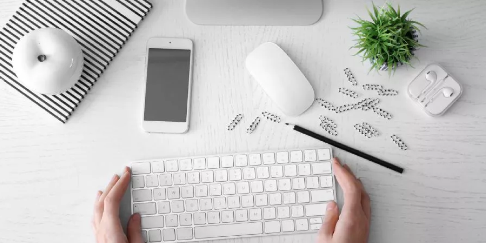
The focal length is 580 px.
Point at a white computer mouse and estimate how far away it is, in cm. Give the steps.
Position in the image: (281, 79)
Edges: (255, 49), (306, 109)
Apparent span = sqrt((306 - 255)^2 + (109 - 49)^2) = 79 px
Actual span ≈ 10.6 cm
Depth = focal length * actual span / apparent span = 580 * 10.6 / 79 = 77.8 cm
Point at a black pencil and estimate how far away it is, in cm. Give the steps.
Position in the image: (347, 148)
Edges: (285, 124), (403, 171)
Apparent span = sqrt((403 - 285)^2 + (171 - 124)^2) = 127 px
Actual span ≈ 17.3 cm
Depth = focal length * actual span / apparent span = 580 * 17.3 / 127 = 79.0 cm
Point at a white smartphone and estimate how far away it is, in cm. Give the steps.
Position in the image: (167, 85)
Edges: (165, 132), (170, 38)
Apparent span = sqrt((170 - 165)^2 + (132 - 38)^2) = 94 px
Actual span ≈ 12.9 cm
Depth = focal length * actual span / apparent span = 580 * 12.9 / 94 = 79.6 cm
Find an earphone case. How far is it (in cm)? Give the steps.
Position in the image: (436, 92)
Edges: (408, 92), (461, 89)
Apparent span = sqrt((461 - 408)^2 + (92 - 89)^2) = 53 px
Actual span ≈ 7.4 cm
Depth = focal length * actual span / apparent span = 580 * 7.4 / 53 = 81.0 cm
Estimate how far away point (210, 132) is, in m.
0.794
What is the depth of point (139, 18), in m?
0.797
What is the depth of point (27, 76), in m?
0.724
